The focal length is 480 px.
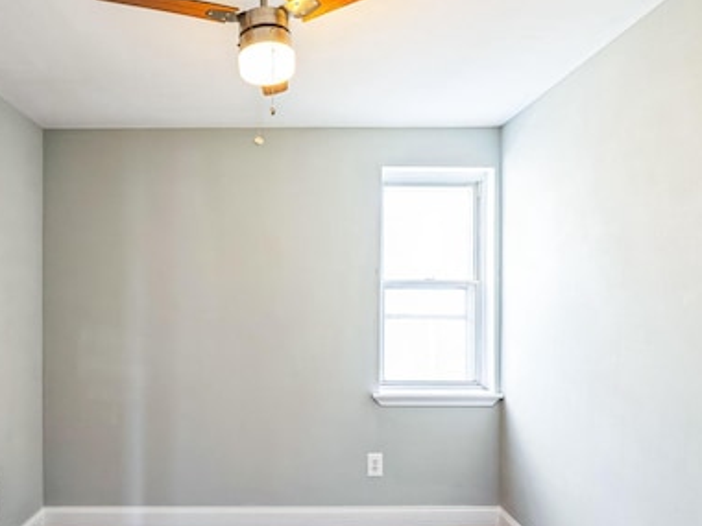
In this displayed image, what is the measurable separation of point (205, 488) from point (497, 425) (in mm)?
1766

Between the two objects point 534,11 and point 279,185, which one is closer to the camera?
point 534,11

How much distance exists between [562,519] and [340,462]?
1.12 metres

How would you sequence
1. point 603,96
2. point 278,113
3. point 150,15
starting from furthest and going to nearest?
point 278,113 → point 603,96 → point 150,15

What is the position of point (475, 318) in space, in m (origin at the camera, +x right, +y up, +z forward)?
(0.73, -0.35, 3.10)

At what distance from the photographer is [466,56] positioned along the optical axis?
2.21 meters

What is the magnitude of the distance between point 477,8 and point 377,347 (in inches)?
68.6

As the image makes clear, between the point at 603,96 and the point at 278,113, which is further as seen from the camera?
the point at 278,113

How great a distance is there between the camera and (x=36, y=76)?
6.75ft

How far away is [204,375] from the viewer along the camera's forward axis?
269cm

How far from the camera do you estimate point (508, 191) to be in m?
3.00

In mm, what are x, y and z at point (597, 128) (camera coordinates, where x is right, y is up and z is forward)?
(974, 536, 2242)

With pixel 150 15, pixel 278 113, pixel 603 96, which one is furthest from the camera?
pixel 278 113

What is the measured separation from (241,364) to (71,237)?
1.25 meters

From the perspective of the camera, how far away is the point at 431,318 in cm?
309

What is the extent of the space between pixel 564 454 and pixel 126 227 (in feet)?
8.41

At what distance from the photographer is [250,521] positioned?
2648 millimetres

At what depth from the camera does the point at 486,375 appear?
3.05m

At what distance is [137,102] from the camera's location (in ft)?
7.84

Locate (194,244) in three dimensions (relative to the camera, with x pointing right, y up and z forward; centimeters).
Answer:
(-93, 11, 274)

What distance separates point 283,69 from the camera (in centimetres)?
147

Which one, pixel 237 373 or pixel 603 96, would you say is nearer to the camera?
pixel 603 96

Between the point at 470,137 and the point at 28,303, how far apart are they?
272 centimetres
